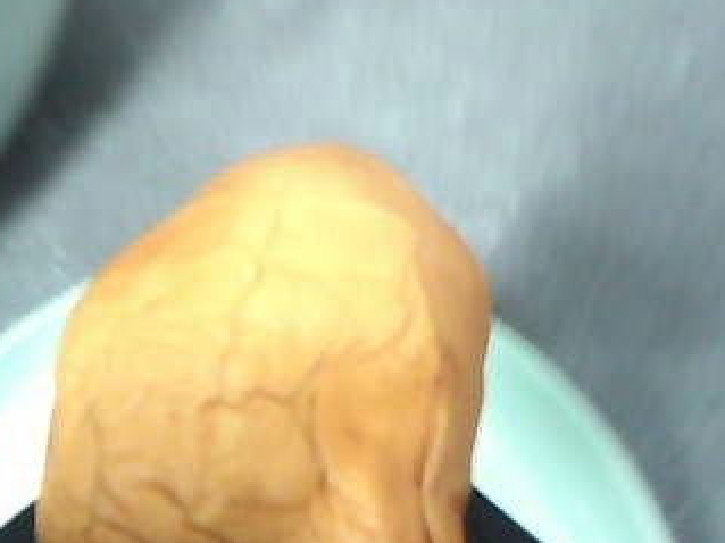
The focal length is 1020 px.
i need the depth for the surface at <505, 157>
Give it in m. 0.296 m.
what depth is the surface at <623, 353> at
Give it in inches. 11.0 in.
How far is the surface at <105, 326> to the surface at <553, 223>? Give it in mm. 207 mm.
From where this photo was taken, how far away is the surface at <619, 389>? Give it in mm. 278 mm.
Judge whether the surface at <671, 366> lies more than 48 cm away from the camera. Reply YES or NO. NO.
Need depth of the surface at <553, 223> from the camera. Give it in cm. 29.1 cm.
